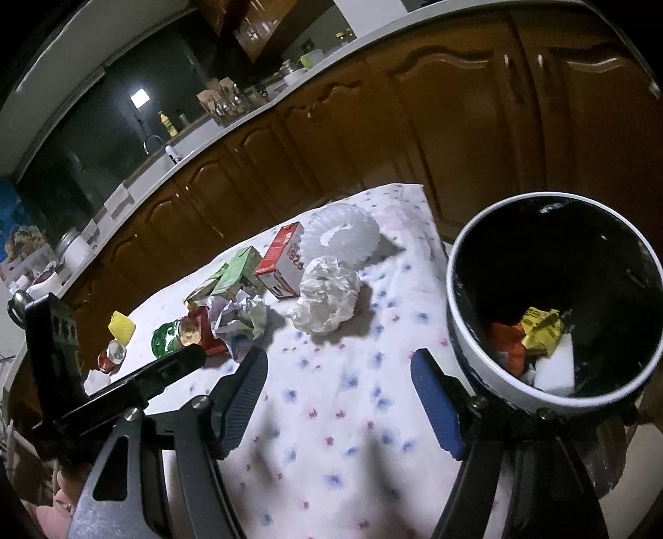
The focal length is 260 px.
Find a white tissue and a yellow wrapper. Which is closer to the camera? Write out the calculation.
White tissue: at (330, 285), depth ≈ 20.8 cm
Yellow wrapper: at (120, 326), depth ≈ 46.6 cm
Comparison: 20.8 < 46.6
Closer to the camera: white tissue
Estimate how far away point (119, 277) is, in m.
1.142
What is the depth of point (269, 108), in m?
1.186
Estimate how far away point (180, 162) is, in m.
1.092
